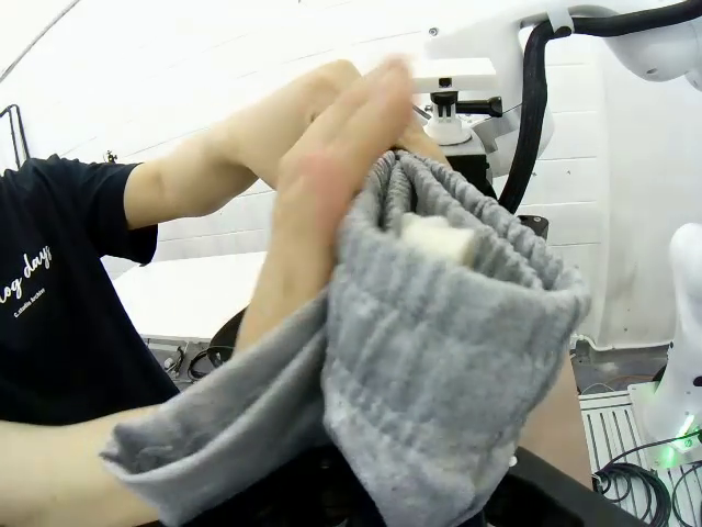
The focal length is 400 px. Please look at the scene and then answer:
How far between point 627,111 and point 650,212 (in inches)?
18.94

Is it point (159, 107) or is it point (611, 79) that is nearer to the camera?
point (611, 79)

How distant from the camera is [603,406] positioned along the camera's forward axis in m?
0.682

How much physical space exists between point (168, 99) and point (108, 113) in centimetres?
52.2

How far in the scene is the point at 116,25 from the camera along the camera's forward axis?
1.743m

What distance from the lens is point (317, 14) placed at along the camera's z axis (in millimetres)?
1549

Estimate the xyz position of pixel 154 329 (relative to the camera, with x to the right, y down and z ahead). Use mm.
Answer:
(-593, 186, 1093)

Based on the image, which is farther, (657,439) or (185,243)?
(185,243)

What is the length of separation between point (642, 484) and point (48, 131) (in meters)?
3.516

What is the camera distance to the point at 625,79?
125.6 cm

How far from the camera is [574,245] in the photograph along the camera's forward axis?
163.5cm

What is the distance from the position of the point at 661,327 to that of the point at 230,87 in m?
2.585

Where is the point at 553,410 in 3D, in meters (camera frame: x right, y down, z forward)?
(0.332, 0.230, 0.559)

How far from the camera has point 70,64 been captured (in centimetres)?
191.3

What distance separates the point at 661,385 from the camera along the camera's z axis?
1.843 ft

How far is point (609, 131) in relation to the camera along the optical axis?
1.380 metres

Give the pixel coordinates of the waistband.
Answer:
(462, 287)

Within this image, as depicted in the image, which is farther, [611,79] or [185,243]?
[185,243]
